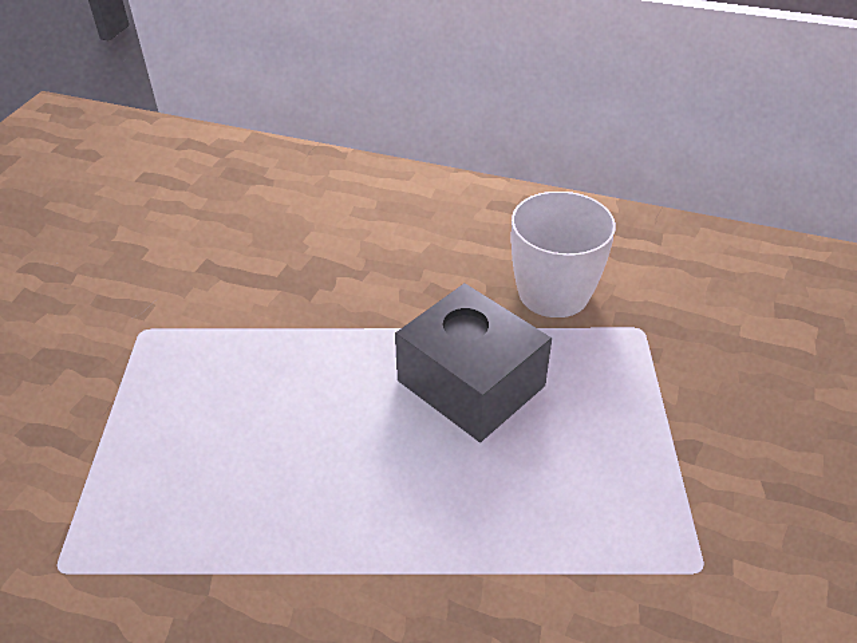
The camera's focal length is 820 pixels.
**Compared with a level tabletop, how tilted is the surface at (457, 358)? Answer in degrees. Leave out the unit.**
0

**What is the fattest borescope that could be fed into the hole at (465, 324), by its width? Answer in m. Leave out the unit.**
0.036

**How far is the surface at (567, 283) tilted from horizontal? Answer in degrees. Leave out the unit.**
83

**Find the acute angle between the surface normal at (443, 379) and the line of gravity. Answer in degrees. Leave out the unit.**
90

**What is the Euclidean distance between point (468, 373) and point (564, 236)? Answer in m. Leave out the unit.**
0.208

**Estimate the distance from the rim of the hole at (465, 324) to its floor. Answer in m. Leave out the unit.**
0.008

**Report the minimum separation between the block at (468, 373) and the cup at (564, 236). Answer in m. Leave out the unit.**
0.051

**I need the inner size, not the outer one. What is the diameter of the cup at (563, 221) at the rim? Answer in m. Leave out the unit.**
0.083

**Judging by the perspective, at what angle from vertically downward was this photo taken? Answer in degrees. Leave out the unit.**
45

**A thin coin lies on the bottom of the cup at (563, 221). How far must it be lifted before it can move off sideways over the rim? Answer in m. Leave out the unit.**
0.076

